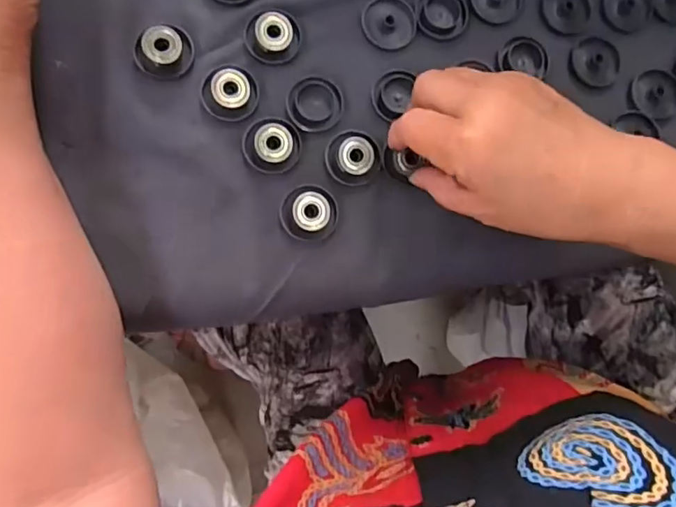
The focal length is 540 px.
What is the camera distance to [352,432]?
0.389 metres

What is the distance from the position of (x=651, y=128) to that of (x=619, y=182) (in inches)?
5.24

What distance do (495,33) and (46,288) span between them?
0.973 feet

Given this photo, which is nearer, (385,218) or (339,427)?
(385,218)

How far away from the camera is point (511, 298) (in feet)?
1.728

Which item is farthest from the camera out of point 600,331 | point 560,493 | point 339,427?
point 600,331

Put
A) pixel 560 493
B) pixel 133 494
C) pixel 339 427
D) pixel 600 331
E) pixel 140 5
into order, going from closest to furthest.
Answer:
pixel 560 493
pixel 133 494
pixel 140 5
pixel 339 427
pixel 600 331

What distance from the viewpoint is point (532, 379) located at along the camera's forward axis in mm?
371

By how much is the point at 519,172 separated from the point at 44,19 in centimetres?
26.6

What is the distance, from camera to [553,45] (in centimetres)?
34.2

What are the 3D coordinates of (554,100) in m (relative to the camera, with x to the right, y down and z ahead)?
(0.104, -0.074, 0.254)

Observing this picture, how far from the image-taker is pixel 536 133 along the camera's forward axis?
24.3cm

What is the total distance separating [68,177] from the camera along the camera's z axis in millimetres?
301

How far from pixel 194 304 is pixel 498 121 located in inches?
7.51

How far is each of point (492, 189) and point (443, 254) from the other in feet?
0.278

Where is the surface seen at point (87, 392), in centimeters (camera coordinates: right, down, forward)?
(-12.1, 6.7, 26.7)

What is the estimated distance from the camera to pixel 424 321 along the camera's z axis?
0.828 meters

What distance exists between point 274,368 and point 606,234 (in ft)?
0.786

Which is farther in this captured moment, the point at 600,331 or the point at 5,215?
the point at 600,331

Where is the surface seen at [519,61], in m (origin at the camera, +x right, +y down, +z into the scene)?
(0.116, -0.122, 0.335)

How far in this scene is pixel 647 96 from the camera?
0.343 m

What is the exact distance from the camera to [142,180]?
0.308m

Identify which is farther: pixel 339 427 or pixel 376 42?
pixel 339 427
